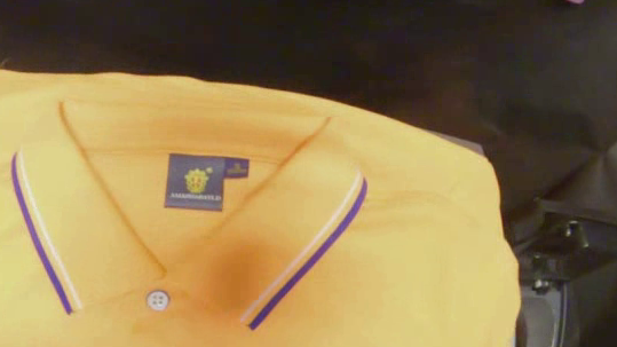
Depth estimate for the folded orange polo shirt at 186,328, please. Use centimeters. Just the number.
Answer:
13.4
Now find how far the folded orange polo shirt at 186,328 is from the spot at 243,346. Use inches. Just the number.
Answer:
1.0
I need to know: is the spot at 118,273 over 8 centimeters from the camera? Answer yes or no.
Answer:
yes
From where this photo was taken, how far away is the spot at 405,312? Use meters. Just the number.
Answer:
0.167
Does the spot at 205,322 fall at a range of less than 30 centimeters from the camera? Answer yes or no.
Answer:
yes
